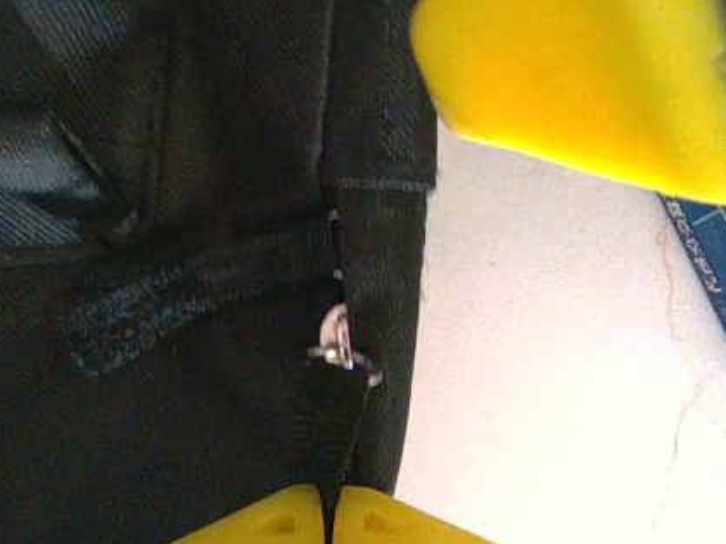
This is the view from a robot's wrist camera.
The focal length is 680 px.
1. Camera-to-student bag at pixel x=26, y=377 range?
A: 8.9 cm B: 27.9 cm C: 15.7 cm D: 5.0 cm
C
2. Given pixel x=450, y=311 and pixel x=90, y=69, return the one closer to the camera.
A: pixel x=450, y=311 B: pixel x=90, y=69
B
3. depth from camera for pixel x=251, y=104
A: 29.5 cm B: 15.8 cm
B
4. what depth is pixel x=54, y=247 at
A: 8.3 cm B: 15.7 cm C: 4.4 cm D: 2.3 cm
B
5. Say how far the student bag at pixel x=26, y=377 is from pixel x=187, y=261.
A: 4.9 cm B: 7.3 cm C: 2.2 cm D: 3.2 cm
A
